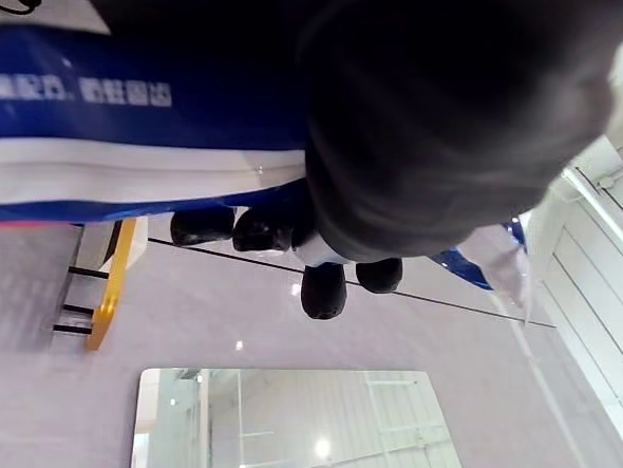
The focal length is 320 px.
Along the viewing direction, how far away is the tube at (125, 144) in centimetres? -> 6.7 cm.
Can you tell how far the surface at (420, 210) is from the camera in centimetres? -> 7.6 cm.
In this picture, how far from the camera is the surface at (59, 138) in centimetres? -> 6.2 cm.
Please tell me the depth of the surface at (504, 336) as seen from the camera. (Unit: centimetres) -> 92.0 cm.
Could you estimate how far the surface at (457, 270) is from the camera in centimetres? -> 13.7 cm.
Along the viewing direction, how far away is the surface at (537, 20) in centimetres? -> 4.6 cm.
